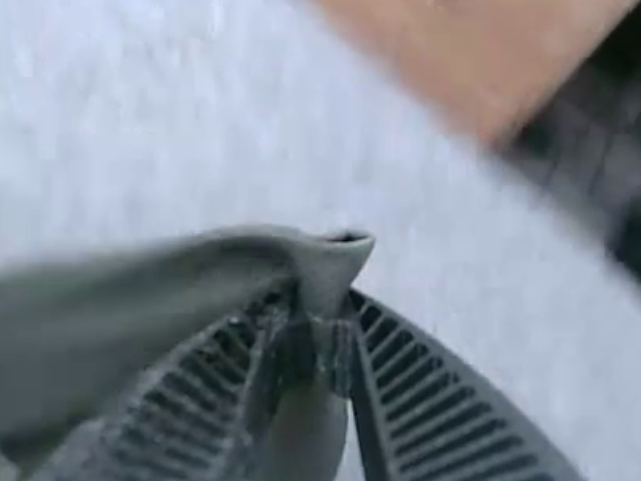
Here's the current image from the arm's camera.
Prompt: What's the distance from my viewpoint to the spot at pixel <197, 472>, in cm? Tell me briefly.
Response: The distance from the camera to the spot at pixel <197, 472> is 8.9 cm.

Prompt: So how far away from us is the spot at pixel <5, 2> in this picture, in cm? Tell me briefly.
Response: The spot at pixel <5, 2> appears at a camera distance of 43.9 cm.

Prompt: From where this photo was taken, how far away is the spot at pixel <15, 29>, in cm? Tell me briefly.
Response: Measured from the camera, the spot at pixel <15, 29> is 43.3 cm away.

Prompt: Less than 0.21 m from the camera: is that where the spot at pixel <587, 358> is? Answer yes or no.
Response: no

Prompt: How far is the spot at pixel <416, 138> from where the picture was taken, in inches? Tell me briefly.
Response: The spot at pixel <416, 138> appears at a camera distance of 18.6 in.

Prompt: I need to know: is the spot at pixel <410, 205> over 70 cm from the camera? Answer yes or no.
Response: no

